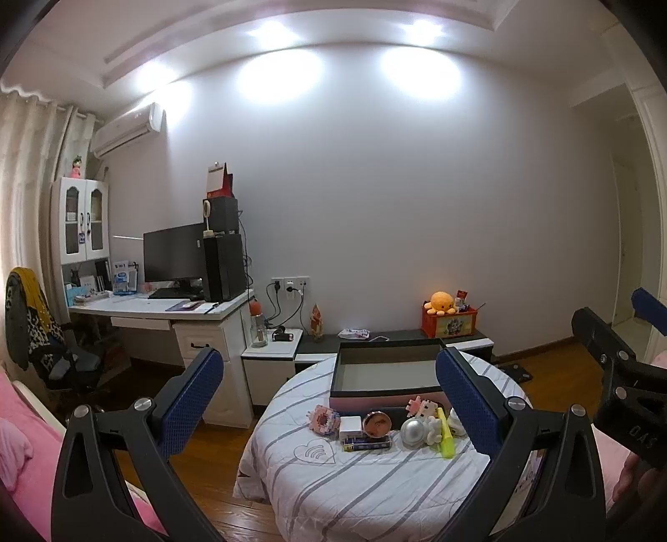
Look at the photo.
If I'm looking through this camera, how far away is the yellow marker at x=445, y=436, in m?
0.32 meters

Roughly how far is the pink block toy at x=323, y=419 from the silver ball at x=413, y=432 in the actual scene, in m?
0.16 meters

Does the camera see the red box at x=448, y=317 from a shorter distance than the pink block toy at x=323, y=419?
No

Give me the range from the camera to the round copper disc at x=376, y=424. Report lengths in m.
0.36 meters

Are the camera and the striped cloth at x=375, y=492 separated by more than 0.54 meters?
No

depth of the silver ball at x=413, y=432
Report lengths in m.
0.34 meters

